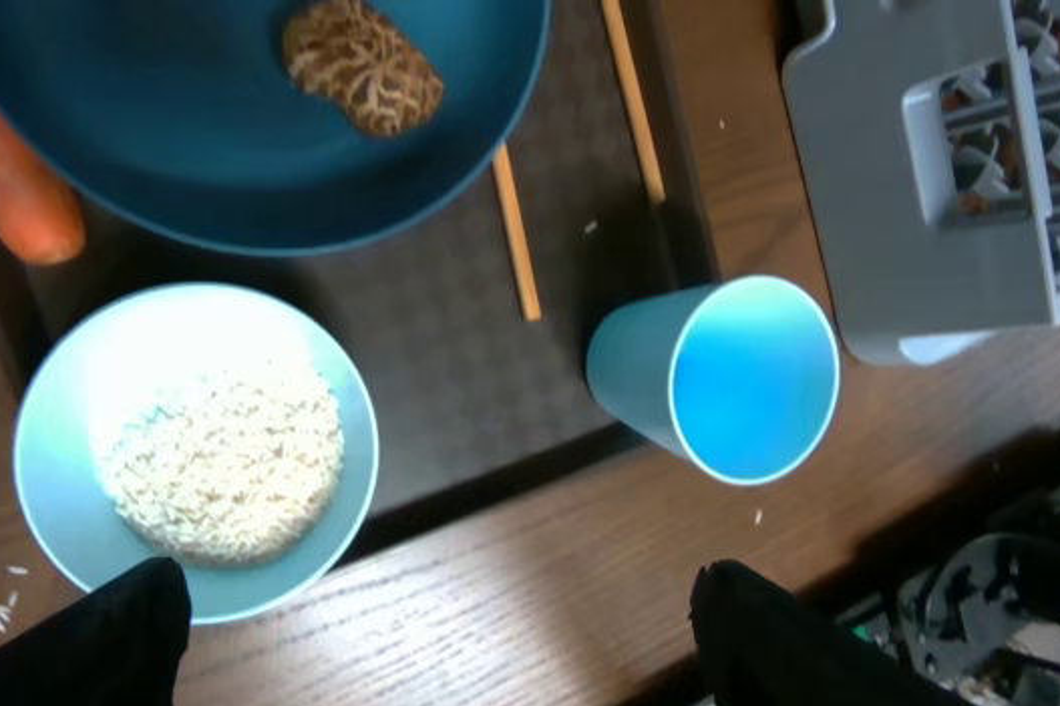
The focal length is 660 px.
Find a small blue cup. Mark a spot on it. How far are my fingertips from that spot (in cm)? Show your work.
Where the fingertips would meet: at (440, 593), depth ≈ 9.5 cm
Small blue cup: at (715, 379), depth ≈ 29.2 cm
Ahead = object depth - fingertip depth = 29.2 - 9.5 = 19.7 cm
Right of the fingertips ≈ 12.1 cm
Down from the fingertips ≈ -2.6 cm
Distance = sqrt(ahead^2 + right^2 + down^2) = sqrt(19.7^2 + 12.1^2 + (-2.6)^2) = 23.3 cm
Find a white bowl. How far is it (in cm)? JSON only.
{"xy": [53, 435], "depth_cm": 22.1}
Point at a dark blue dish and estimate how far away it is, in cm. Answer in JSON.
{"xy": [202, 139], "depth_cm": 25.6}
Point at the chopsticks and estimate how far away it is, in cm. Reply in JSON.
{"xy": [517, 254], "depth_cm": 29.5}
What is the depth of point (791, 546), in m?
0.358
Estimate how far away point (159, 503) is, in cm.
25.2
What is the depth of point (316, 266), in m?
0.274
